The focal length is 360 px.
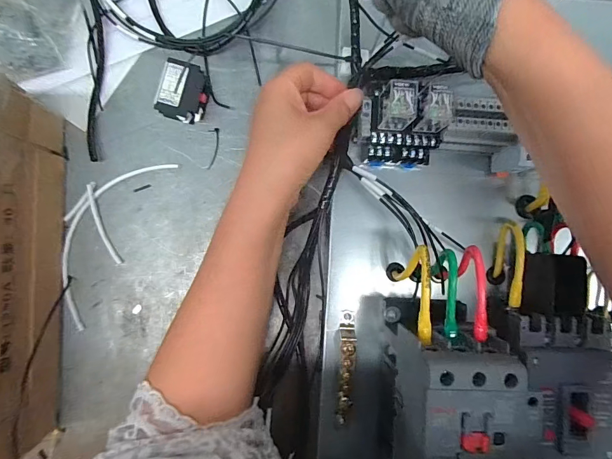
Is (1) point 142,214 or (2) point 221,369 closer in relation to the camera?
(2) point 221,369

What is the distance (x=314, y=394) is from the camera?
33.3 centimetres

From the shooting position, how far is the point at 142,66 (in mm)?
334

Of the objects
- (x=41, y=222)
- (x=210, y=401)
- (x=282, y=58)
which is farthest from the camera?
(x=282, y=58)

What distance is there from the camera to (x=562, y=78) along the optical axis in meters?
0.20

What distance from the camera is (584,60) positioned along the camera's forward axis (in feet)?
0.64

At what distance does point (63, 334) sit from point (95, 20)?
0.29 m

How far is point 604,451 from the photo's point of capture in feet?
0.91

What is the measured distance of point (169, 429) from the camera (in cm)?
24.7

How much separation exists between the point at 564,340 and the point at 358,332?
16.2 centimetres

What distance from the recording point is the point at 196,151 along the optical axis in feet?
1.10

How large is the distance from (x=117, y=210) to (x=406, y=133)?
0.880ft

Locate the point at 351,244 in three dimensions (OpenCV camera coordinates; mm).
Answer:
(42, 14, 332)

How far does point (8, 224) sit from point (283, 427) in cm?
27.8

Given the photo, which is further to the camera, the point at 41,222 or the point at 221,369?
the point at 41,222

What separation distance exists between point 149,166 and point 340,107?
185 millimetres

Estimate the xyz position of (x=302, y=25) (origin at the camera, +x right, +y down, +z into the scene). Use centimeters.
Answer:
(-0.4, -19.9, 35.0)

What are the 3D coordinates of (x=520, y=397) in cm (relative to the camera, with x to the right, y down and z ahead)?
(13.2, 10.3, 22.3)

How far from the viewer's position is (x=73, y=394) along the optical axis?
32.6 cm

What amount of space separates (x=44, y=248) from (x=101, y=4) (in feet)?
0.74

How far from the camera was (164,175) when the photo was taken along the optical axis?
0.34 meters

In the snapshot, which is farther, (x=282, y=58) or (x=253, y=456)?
(x=282, y=58)

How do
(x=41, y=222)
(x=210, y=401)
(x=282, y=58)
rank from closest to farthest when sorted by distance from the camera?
(x=210, y=401) < (x=41, y=222) < (x=282, y=58)
